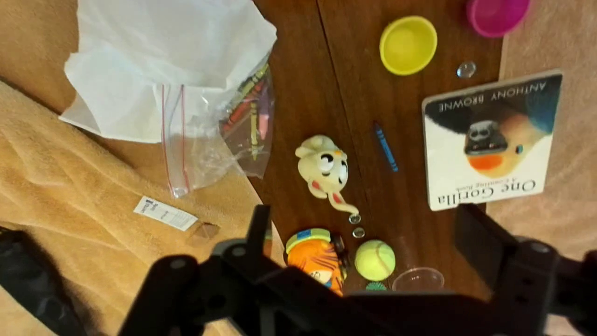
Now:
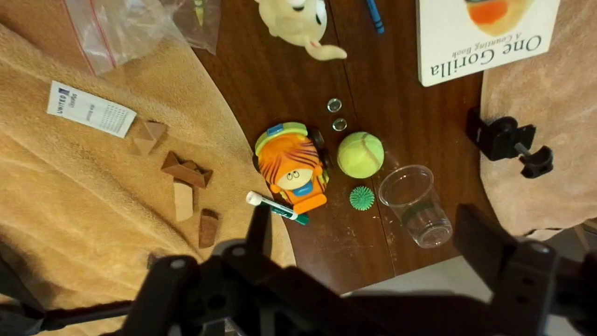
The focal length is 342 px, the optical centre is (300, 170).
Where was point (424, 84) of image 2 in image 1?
[432, 209]
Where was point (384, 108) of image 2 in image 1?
[397, 223]
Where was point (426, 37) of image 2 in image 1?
[433, 176]
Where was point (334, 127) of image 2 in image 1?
[353, 234]
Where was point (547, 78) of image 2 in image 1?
[546, 210]
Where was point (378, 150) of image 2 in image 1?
[389, 258]
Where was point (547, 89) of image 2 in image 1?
[548, 218]
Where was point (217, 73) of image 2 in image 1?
[262, 190]
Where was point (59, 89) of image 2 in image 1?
[146, 200]
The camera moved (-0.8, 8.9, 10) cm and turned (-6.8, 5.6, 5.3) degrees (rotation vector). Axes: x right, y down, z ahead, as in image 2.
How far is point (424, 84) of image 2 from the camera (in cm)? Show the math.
Same point in image 1: (432, 209)
Lens distortion: small
Corrected for the turn = (432, 209) rotated by (6.8, -5.6, -5.3) degrees = (395, 157)
Shift in y = 157 − 84 = 73 px
Pixels from centre = 157 − 170 = -13 px
Depth = (focal length × move down − pixels from centre × move ahead) / shift = (342 × 8.9 − (-13) × 10) / 73 = (3043.8 − (-130)) / 73 = 3173.8 / 73 = 43.5 cm
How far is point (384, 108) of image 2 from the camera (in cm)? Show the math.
Same point in image 1: (397, 223)
Lens distortion: small
Corrected for the turn = (397, 223) rotated by (6.8, -5.6, -5.3) degrees = (363, 174)
Shift in y = 174 − 108 = 66 px
Pixels from centre = 174 − 170 = 4 px
Depth = (focal length × move down − pixels from centre × move ahead) / shift = (342 × 8.9 − 4 × 10) / 66 = (3043.8 − 40) / 66 = 3003.8 / 66 = 45.5 cm
